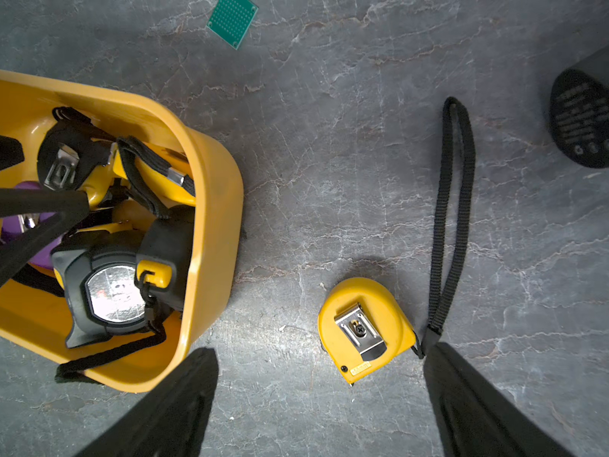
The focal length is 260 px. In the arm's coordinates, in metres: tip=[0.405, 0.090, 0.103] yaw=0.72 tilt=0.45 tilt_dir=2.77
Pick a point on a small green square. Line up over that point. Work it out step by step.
Small green square: at (225, 16)
Going straight down, the gripper lands at: (345, 299)
Offset right in the picture ~ -0.091 m
Offset up in the picture ~ 0.183 m
Picture right, in the arm's axes = (cos(yaw), sin(yaw)) = (cos(0.72), sin(0.72)) = (0.752, 0.659)
Picture up, in the arm's axes = (-sin(yaw), cos(yaw)) = (-0.659, 0.752)
Move = offset right * picture right + offset up * picture up = -0.091 * (0.752, 0.659) + 0.183 * (-0.659, 0.752) = (-0.189, 0.078) m
Target = tip + move = (0.405, 0.090) + (-0.189, 0.078) = (0.216, 0.168) m
Length of the move = sqrt((-0.189)**2 + 0.078**2) = 0.204 m
Lined up to begin with (within 0.02 m)? 0.204 >= 0.02, so no
